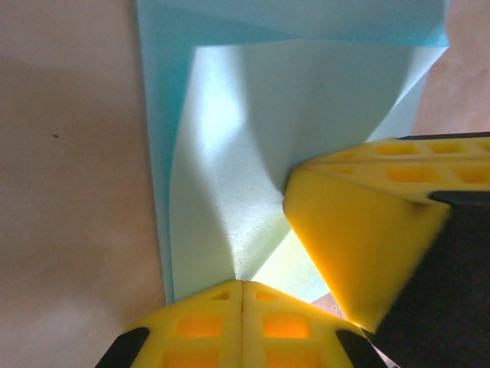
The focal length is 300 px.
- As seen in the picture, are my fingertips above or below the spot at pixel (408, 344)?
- above
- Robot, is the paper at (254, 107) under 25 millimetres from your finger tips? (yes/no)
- no
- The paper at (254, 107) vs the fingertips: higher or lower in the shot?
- higher
